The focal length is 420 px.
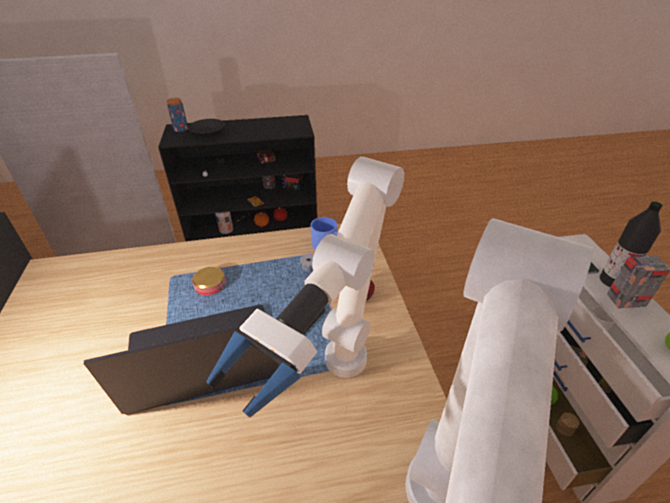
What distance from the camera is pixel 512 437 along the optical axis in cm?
37.2

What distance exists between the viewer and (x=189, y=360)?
805 mm

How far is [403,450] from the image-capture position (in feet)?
2.675

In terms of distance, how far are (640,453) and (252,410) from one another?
4.476 feet

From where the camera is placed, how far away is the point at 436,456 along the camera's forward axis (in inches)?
26.02

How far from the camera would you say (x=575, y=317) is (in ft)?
4.662

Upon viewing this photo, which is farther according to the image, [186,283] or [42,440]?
[186,283]

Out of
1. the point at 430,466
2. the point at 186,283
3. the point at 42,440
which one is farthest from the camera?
the point at 186,283

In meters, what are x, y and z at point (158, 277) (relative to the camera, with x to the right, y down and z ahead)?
(-0.499, 0.073, 1.199)

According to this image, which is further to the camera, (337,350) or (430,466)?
(337,350)

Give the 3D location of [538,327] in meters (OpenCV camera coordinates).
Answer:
(0.203, 0.076, 0.424)

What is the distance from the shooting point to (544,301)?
0.440 m

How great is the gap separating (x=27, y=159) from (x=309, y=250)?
1.870 metres

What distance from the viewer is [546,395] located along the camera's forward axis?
1.313 feet

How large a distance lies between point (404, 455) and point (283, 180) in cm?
169.5

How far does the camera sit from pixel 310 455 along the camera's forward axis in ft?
2.657

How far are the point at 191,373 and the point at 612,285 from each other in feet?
4.284

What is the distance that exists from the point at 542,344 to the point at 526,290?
58 mm

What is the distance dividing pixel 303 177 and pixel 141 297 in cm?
138.7

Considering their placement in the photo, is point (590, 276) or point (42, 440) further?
point (590, 276)

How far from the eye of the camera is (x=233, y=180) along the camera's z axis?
2313mm

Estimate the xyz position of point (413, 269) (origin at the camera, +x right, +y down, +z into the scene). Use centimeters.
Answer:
(48.0, 11.1, 260.4)

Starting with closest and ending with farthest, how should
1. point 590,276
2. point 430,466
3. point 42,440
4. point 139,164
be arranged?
point 430,466 < point 42,440 < point 590,276 < point 139,164
